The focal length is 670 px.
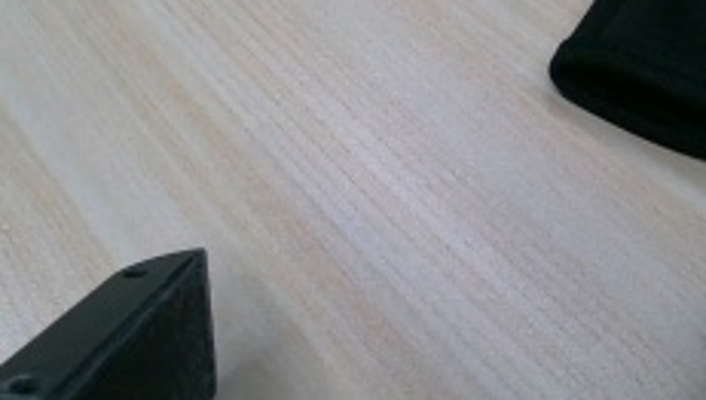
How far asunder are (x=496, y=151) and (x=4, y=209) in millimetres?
89

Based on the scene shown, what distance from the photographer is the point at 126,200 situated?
12.4cm

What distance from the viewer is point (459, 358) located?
0.10 m

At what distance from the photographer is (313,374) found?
10.3 centimetres

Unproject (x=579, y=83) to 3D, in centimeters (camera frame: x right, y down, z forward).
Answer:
(4.3, -2.2, 12.4)

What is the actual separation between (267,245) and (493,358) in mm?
43

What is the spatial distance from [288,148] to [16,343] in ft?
0.18

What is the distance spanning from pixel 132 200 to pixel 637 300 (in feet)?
0.29

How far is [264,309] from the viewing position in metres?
0.11

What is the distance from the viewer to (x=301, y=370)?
4.08 inches

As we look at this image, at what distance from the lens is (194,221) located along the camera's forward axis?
0.12 metres

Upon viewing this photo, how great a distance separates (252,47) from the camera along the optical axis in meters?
0.14

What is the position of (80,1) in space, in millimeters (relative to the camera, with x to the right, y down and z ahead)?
(-58, -42, 152)

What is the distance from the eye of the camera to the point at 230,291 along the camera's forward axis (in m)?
0.11

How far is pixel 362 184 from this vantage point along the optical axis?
0.395 feet

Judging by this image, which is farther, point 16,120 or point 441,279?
point 16,120

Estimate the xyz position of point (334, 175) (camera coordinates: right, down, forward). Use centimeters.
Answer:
(-0.3, -0.4, 12.2)

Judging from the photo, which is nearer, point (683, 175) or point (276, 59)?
point (683, 175)

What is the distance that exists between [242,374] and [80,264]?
3.6cm

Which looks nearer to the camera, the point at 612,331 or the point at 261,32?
the point at 612,331
